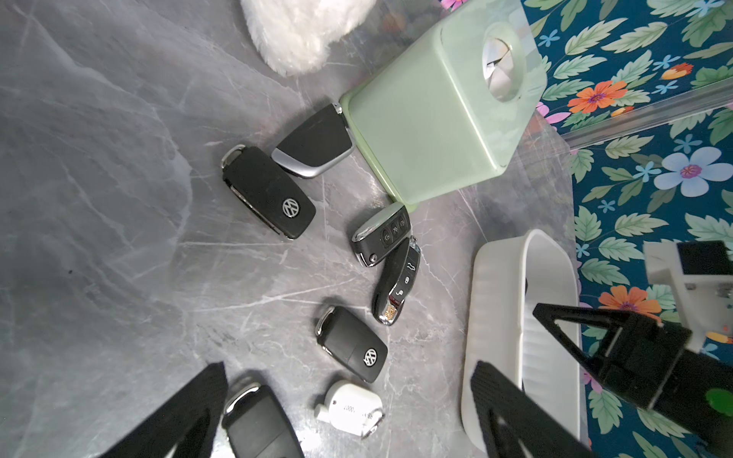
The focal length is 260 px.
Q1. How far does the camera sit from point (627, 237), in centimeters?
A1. 54.8 cm

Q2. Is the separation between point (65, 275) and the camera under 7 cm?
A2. nope

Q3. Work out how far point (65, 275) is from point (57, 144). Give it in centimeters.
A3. 6.2 cm

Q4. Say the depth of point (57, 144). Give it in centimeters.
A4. 12.9 cm

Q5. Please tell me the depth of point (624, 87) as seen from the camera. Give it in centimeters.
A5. 49.5 cm

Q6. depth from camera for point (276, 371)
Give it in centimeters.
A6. 17.7 cm

